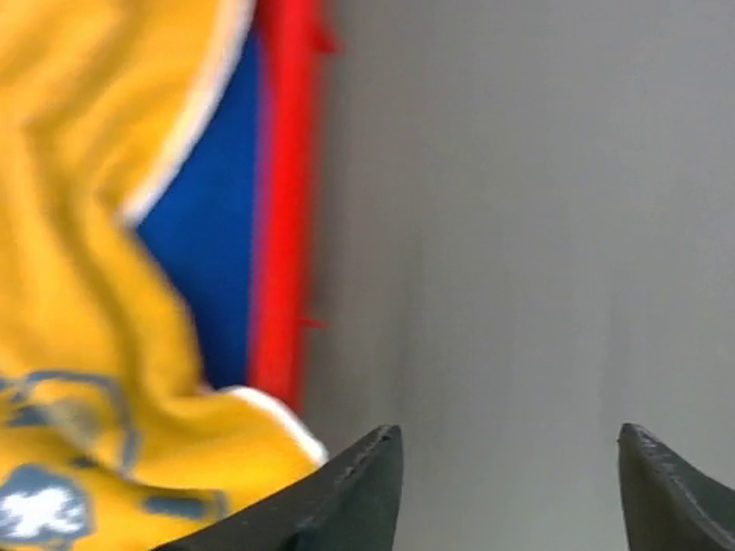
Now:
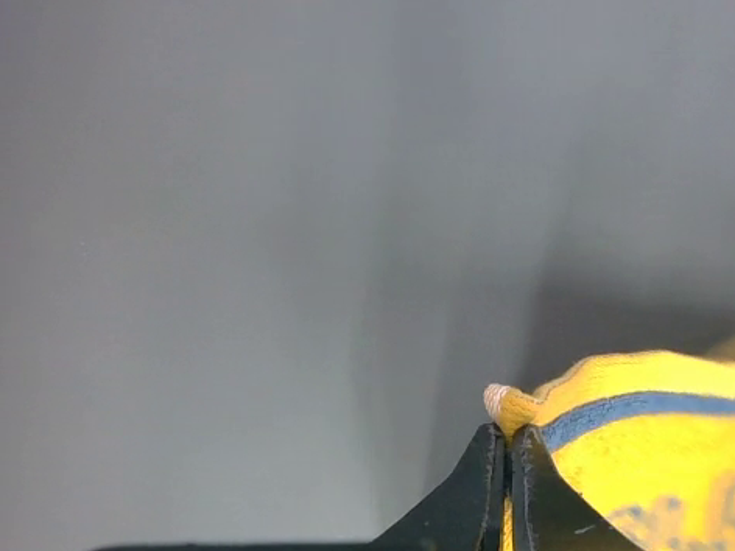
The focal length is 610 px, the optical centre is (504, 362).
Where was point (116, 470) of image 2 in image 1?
[494, 275]
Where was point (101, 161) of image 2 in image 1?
[497, 88]
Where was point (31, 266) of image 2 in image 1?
[459, 149]
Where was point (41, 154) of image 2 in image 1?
[468, 89]
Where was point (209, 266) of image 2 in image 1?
[551, 141]
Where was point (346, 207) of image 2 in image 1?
[628, 100]
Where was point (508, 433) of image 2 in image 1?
on the gripper
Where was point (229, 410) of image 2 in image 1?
[562, 232]
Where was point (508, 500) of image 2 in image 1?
on the gripper
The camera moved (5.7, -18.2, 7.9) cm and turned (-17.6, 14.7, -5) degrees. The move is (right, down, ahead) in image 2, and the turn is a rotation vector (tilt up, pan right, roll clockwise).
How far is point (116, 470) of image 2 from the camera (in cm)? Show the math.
Match in image 1: (494, 275)
Lens distortion: small
Corrected for the turn = (494, 275) rotated by (17.6, -14.7, 5) degrees = (341, 51)
Shift in y = 51 - 470 = -419 px
Pixels from centre = 51 - 362 = -311 px
Depth = (focal length * move down - pixels from centre * move ahead) / shift = (610 * (-18.2) - (-311) * 7.9) / (-419) = (-11102 - (-2456.9)) / (-419) = -8645.1 / (-419) = 20.6 cm
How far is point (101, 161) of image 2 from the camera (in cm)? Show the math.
Match in image 1: (497, 88)
Lens distortion: small
Corrected for the turn = (497, 88) rotated by (17.6, -14.7, 5) degrees = (356, -208)
Shift in y = -208 - 161 = -369 px
Pixels from centre = -208 - 362 = -570 px
Depth = (focal length * move down - pixels from centre * move ahead) / shift = (610 * (-18.2) - (-570) * 7.9) / (-369) = (-11102 - (-4503)) / (-369) = -6599 / (-369) = 17.9 cm
